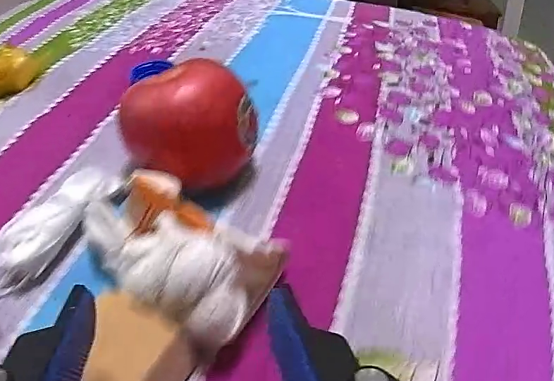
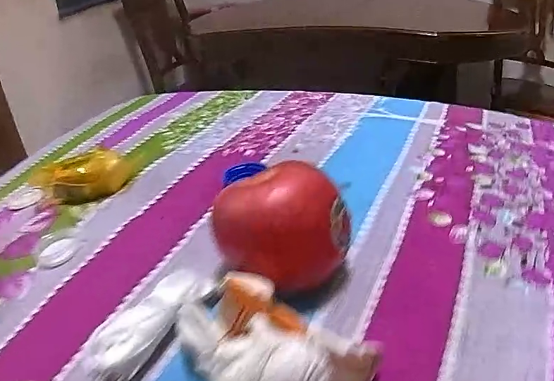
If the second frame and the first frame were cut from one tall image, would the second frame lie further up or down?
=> up
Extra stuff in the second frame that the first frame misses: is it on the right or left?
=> left
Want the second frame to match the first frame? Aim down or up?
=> down
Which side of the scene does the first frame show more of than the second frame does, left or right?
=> right
